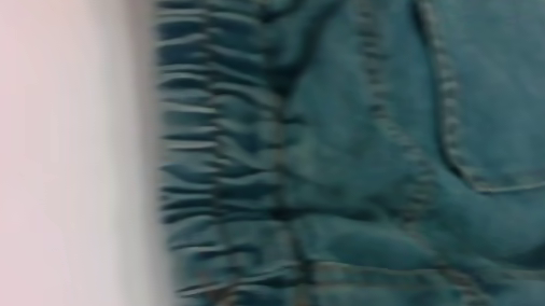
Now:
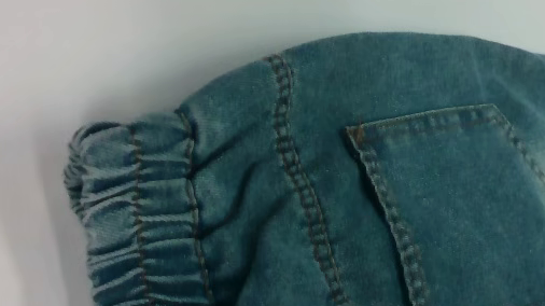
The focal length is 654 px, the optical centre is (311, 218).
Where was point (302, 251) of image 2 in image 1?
[353, 58]
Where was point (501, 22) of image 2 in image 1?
out of view
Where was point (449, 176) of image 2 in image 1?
[494, 28]
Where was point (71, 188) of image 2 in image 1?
out of view
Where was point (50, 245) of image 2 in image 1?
out of view
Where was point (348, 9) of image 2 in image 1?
out of view
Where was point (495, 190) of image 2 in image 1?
[533, 53]
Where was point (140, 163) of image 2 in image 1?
out of view
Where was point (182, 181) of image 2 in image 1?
out of view
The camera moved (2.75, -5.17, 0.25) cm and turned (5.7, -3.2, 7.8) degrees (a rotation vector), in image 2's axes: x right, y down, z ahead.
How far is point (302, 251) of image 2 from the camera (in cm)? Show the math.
In image 1: (353, 58)
Lens distortion: small
Corrected for the turn = (353, 58) rotated by (-5.7, 3.2, -7.8) degrees = (371, 118)
Shift in y = 118 − 251 = -133 px
Pixels from centre = 118 − 218 = -100 px
Depth = (focal length × move down − pixels from centre × move ahead) / shift = (654 × (-5.17) − (-100) × 0.25) / (-133) = (-3381.18 − (-25)) / (-133) = -3356.18 / (-133) = 25.2 cm
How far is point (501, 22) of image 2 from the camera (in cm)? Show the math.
In image 1: out of view, so can't triangulate
Depth by eye ≈ 39.7 cm
